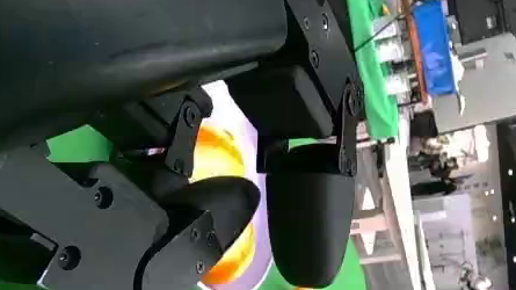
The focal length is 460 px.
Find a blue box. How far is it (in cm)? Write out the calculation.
Location: (435, 46)
Opposite edges: (420, 48), (448, 43)
Size in the image = sqrt((448 - 420)^2 + (48 - 43)^2) = 28 px
True size ≈ 7.0 cm
Distance from the camera = focal length * true size / size in the image = 460 * 7.0 / 28 = 115.0 cm
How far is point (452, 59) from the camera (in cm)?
116.3
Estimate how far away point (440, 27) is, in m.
1.149
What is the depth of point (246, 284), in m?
0.317
